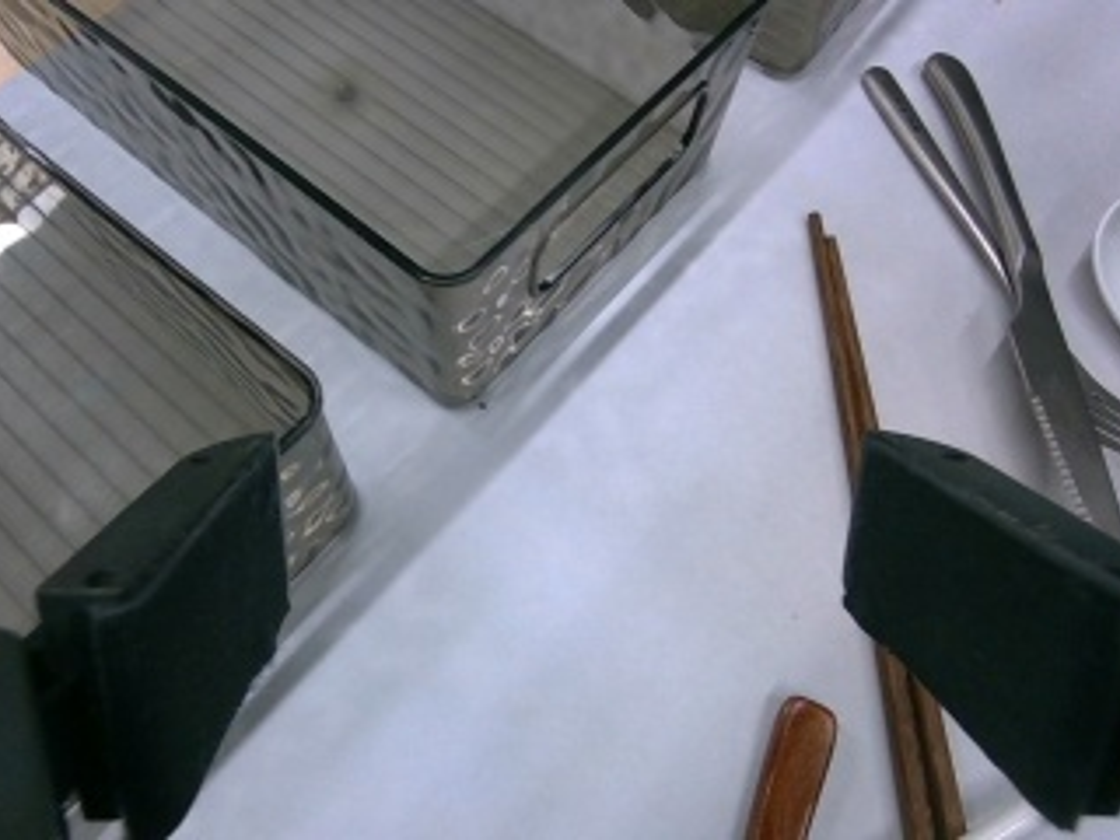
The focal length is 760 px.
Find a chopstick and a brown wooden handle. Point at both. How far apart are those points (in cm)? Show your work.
Chopstick: pixel (918, 785), depth ≈ 20.8 cm
Brown wooden handle: pixel (803, 733), depth ≈ 20.9 cm
Difference across the image ≈ 3.5 cm
Depth difference = 20.9 − 20.8 = 0.1 cm
Straight-line distance = √(difference across the image² + depth difference²) = √(3.5² + 0.1²) = 3.5 cm
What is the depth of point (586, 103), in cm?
30.4
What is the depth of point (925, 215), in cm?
28.9
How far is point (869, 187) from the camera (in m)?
0.29
